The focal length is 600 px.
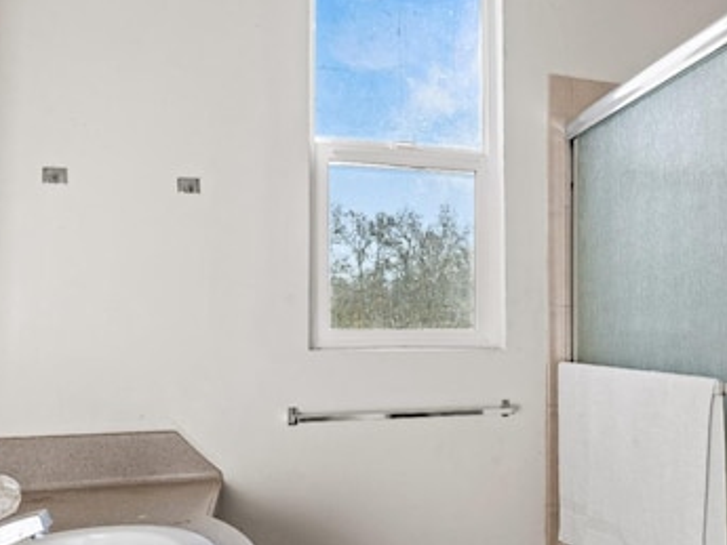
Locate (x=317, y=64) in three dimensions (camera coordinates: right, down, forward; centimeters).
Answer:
(-12, -58, 181)

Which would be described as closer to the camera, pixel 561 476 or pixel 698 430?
pixel 698 430

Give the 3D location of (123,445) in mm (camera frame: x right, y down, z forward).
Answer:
(-587, 436, 1530)

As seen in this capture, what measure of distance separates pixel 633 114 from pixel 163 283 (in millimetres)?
1278

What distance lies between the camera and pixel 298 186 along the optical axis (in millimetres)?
1680

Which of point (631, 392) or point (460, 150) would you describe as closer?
point (631, 392)

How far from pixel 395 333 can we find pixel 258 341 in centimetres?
38

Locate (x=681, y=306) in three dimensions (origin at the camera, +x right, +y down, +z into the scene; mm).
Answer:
(710, 74, 1246)

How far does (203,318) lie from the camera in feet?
5.27

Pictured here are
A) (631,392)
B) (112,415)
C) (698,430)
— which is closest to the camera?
(698,430)

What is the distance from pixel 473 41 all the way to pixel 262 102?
0.69 m

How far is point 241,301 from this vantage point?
1.63 m

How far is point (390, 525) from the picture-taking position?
1.62m

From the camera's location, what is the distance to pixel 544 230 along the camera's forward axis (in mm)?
1771

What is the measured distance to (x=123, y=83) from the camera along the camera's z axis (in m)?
1.65

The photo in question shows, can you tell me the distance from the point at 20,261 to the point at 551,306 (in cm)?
140

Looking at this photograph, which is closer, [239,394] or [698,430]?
[698,430]

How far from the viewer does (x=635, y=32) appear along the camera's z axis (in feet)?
6.22

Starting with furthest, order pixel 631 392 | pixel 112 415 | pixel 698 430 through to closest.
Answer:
pixel 112 415 > pixel 631 392 > pixel 698 430

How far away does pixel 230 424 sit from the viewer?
159cm

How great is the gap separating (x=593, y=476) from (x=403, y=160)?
1.04m

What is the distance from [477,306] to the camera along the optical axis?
1.77m

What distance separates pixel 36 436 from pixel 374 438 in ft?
2.71
